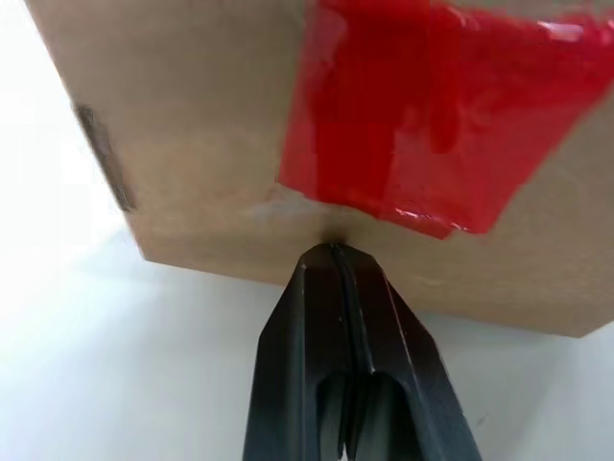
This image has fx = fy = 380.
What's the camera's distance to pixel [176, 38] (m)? 0.061 metres
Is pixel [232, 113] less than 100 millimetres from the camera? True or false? true
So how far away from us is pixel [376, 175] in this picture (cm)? 7.3 centimetres
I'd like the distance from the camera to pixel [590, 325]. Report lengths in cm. 10.5 centimetres
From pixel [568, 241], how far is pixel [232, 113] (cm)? 7.4 centimetres
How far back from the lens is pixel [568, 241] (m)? 0.079 metres
